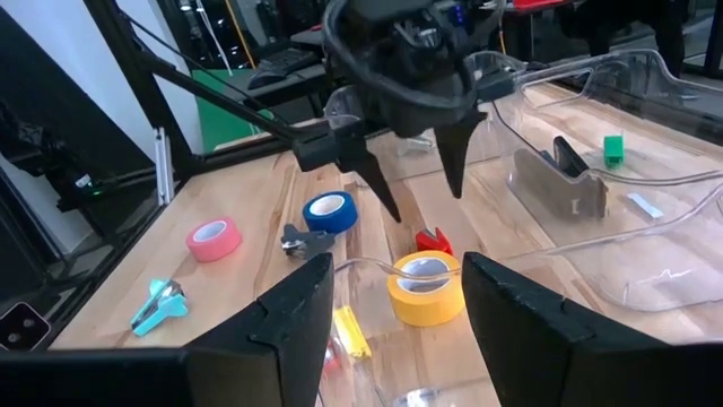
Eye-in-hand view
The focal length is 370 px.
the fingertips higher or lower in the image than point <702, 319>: higher
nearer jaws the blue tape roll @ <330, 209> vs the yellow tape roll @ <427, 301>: yellow tape roll
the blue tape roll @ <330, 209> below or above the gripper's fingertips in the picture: above
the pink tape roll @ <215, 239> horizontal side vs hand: left
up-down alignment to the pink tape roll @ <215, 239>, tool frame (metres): down by 0.133
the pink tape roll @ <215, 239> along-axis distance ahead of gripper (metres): 0.292
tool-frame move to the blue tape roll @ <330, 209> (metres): left by 0.057, down by 0.104 and forward by 0.313
